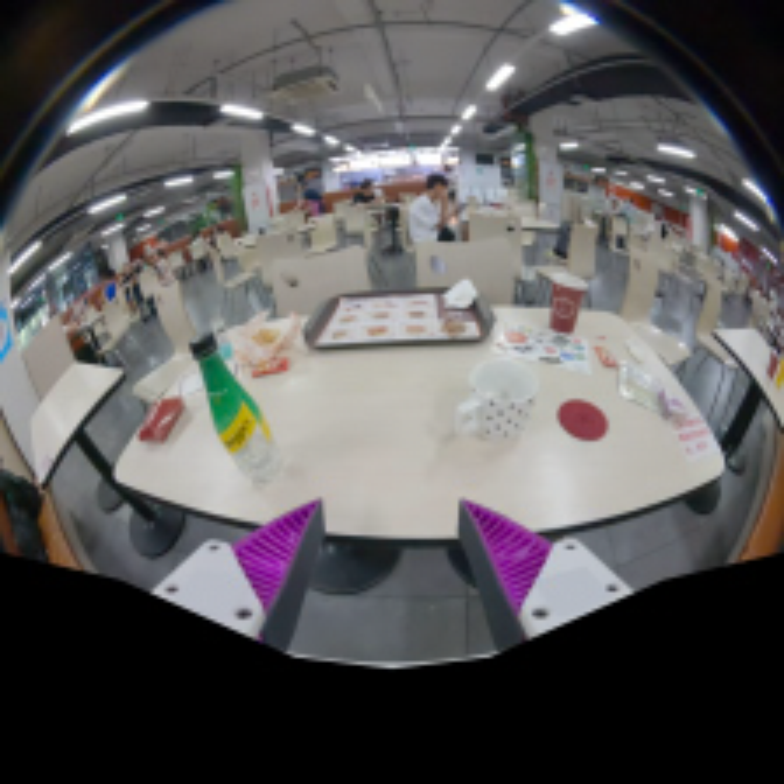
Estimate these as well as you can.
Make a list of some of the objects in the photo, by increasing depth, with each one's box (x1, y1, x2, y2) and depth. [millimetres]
green plastic bottle: [189, 332, 280, 483], 311 mm
white polka dot mug: [455, 360, 539, 441], 350 mm
red round coaster: [560, 399, 609, 441], 408 mm
red small packet: [136, 399, 186, 441], 463 mm
red paper cup: [550, 273, 588, 332], 557 mm
red small packet: [252, 357, 290, 378], 594 mm
crumpled food wrapper: [231, 312, 301, 368], 599 mm
brown serving tray: [304, 287, 497, 350], 660 mm
white crumpled napkin: [444, 280, 480, 308], 742 mm
beige chair: [416, 238, 518, 304], 930 mm
beige chair: [273, 245, 371, 318], 966 mm
beige chair: [133, 284, 196, 402], 1226 mm
beige chair: [536, 224, 598, 304], 1629 mm
beige chair: [308, 214, 340, 256], 2991 mm

